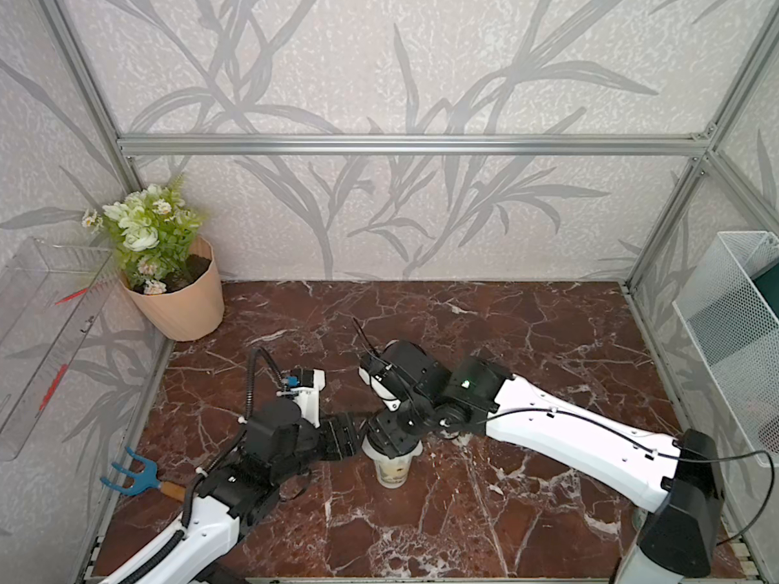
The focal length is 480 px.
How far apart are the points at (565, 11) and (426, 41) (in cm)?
23.7
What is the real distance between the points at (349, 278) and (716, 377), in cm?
81.9
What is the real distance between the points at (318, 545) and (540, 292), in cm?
79.4
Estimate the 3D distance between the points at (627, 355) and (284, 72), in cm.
93.9
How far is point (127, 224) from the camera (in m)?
0.895
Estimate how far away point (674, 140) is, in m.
0.955
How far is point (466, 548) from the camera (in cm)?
82.4
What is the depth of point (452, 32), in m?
0.827
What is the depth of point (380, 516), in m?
0.863
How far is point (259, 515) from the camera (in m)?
0.600
